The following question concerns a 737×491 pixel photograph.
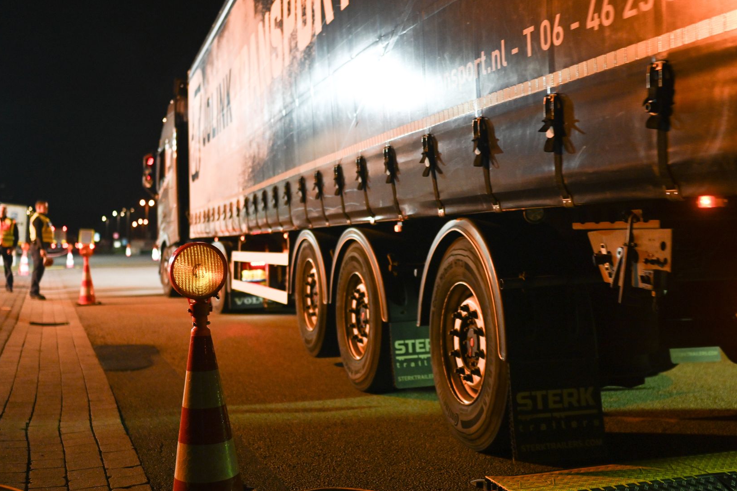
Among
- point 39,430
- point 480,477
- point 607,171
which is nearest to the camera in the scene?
point 607,171

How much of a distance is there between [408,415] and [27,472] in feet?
8.42

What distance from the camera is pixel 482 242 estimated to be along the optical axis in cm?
463

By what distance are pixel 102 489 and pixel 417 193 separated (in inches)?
105

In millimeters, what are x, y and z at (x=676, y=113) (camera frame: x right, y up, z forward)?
(1219, 521, 3289)

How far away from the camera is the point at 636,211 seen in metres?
3.87

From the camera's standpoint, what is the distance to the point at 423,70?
5368 millimetres

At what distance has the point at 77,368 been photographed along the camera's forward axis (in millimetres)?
7972

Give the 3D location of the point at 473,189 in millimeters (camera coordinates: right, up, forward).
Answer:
(603, 322, 4781)

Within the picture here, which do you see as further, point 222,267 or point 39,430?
point 39,430

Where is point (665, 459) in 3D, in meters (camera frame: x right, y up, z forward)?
(1.61, -1.16, 4.51)

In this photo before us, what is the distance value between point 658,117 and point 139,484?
10.0 feet

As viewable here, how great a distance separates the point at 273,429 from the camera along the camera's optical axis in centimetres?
555

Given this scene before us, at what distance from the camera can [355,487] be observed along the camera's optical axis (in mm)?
4237

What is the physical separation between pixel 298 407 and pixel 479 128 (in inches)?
108

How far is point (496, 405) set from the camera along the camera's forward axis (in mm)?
4607

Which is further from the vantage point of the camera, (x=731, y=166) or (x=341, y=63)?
(x=341, y=63)

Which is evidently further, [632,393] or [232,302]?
[232,302]

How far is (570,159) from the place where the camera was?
392 centimetres

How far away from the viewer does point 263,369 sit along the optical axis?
26.4 feet

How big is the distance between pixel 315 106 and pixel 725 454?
4513mm

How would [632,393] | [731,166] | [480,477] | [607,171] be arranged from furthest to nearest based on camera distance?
[632,393]
[480,477]
[607,171]
[731,166]

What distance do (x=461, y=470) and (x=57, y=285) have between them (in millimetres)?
19461
